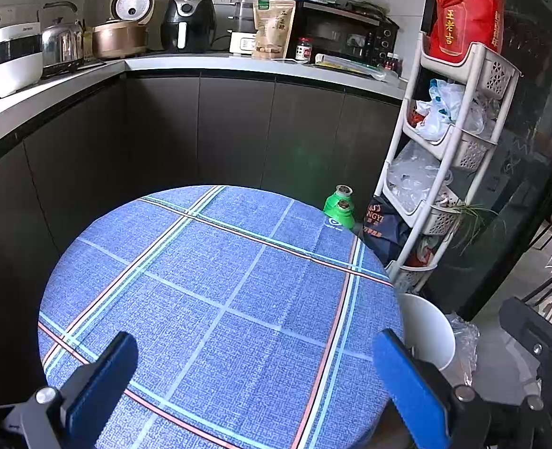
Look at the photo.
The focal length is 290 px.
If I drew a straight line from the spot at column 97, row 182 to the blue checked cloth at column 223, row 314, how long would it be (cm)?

approx. 77.8 cm

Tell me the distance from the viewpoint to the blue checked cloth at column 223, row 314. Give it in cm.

approx. 37.4 cm

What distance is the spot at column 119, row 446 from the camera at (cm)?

approx. 20.2 cm

